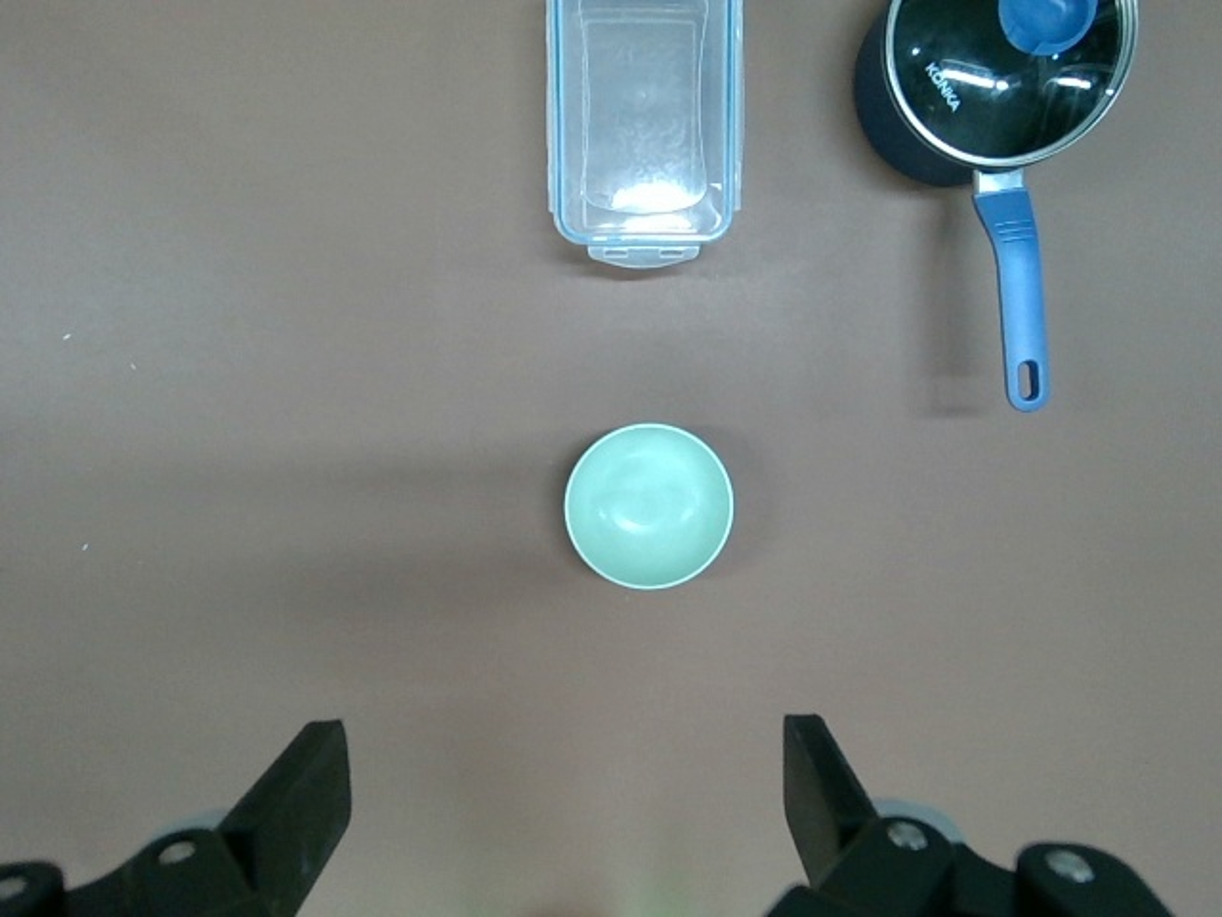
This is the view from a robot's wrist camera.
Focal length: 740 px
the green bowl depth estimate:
64 centimetres.
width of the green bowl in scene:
14 centimetres.
